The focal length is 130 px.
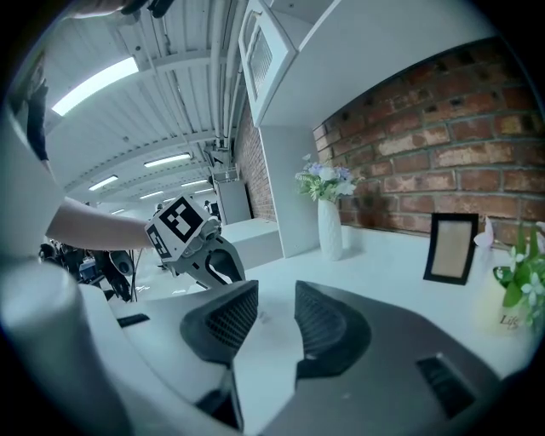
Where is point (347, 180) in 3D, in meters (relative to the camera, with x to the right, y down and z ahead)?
(0.200, -0.108, 0.322)

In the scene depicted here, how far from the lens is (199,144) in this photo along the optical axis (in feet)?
9.01

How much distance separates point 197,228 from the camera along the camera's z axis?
0.17m

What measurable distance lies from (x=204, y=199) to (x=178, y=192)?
3.108 ft

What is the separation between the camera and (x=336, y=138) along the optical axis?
1.482 ft

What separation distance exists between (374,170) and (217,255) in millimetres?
515

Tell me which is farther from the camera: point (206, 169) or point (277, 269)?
point (206, 169)

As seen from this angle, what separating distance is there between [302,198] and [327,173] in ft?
0.62

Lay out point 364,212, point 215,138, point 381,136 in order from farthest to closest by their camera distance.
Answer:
point 215,138 > point 364,212 > point 381,136

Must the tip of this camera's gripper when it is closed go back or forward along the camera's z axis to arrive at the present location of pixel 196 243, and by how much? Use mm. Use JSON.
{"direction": "forward", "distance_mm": 81}

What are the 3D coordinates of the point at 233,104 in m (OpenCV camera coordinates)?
(-0.595, -1.635, 1.423)

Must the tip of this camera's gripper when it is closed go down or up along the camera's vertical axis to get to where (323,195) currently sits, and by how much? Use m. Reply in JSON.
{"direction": "up", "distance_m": 0.118}

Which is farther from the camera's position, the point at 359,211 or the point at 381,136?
the point at 359,211

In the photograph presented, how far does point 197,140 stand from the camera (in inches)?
91.48

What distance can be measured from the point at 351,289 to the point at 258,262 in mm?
818

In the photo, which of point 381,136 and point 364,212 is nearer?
point 381,136

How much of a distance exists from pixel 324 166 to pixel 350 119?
0.945 feet

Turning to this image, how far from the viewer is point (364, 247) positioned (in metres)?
0.38

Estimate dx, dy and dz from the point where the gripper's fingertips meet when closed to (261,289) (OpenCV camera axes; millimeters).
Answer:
(-32, 137, 212)

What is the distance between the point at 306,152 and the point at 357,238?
0.37 m

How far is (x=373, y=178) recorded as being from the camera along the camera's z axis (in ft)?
1.20

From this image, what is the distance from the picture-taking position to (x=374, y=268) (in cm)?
28.7

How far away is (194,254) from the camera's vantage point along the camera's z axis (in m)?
0.19

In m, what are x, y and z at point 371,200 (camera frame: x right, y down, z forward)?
(0.342, -0.066, 0.395)

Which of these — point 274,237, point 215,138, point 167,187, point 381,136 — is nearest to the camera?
point 381,136

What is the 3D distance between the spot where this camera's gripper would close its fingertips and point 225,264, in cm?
16.6

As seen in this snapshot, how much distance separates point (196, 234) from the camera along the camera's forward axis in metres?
0.17
